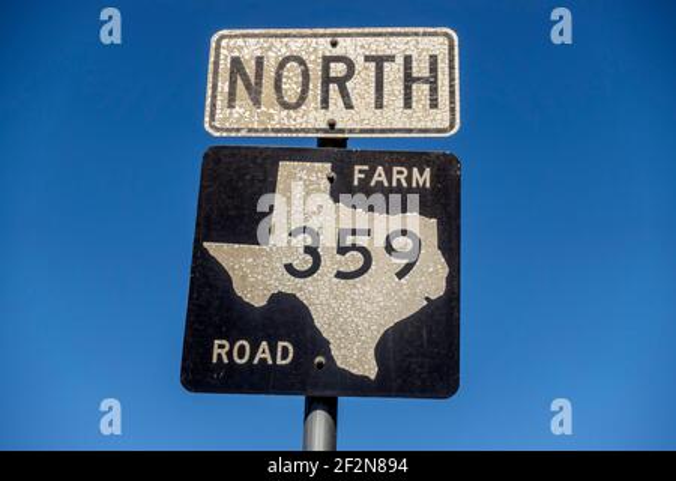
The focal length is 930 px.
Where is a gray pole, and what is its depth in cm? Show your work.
Pixel: (322, 405)
Endpoints: (319, 450), (334, 140)
Apparent size = √((334 - 319)² + (450 - 140)²) = 310 px
Real size ≈ 72.0 cm
Depth = focal length · real size / apparent size = 930 · 72.0 / 310 = 216.0 cm
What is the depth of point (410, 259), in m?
2.26
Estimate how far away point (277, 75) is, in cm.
251.8
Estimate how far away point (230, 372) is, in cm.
217.3
